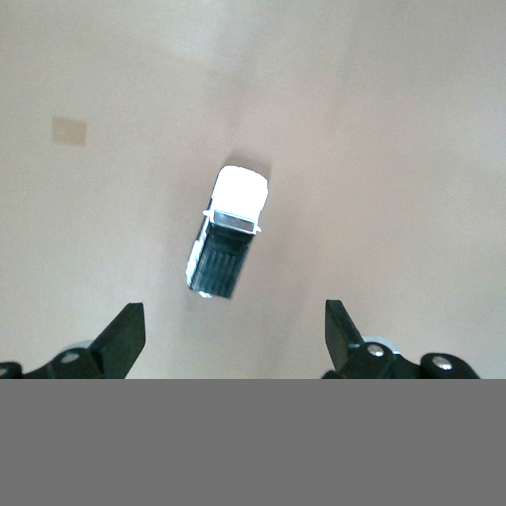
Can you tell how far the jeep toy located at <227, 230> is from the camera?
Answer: The jeep toy located at <227, 230> is at a depth of 28.8 cm.
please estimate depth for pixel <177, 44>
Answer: The estimated depth of pixel <177, 44> from the camera is 28.0 cm.
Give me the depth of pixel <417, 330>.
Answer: Pixel <417, 330> has a depth from the camera of 39.9 cm.
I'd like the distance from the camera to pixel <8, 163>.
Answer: Measured from the camera, pixel <8, 163> is 28.4 cm away.
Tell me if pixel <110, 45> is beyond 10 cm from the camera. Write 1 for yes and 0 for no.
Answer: 1
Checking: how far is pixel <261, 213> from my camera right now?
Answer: The distance between the lens and pixel <261, 213> is 33.2 cm.
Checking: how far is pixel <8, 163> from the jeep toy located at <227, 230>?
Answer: The jeep toy located at <227, 230> lies at a distance from pixel <8, 163> of about 21.3 cm.
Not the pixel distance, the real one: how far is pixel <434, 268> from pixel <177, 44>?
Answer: The 3D distance between pixel <434, 268> and pixel <177, 44> comes to 38.9 cm.
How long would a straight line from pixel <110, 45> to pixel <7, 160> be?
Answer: The 3D distance between pixel <110, 45> and pixel <7, 160> comes to 14.4 cm.
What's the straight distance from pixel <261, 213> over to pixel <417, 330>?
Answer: The Euclidean distance from pixel <261, 213> to pixel <417, 330> measures 26.9 cm.
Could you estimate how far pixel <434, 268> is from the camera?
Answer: Pixel <434, 268> lies at roughly 38.0 cm from the camera.
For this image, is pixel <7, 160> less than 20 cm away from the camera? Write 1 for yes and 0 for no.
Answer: 0
